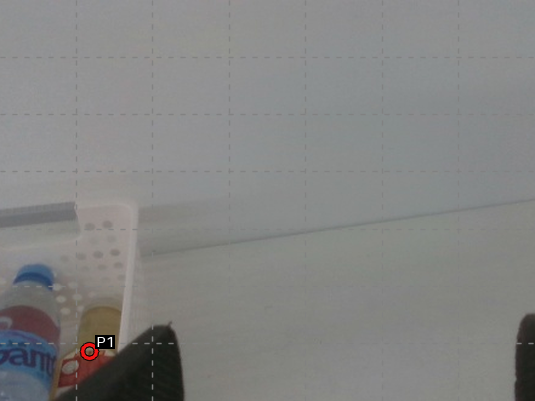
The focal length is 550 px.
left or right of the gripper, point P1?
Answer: left
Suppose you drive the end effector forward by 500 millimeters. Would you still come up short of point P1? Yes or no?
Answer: no
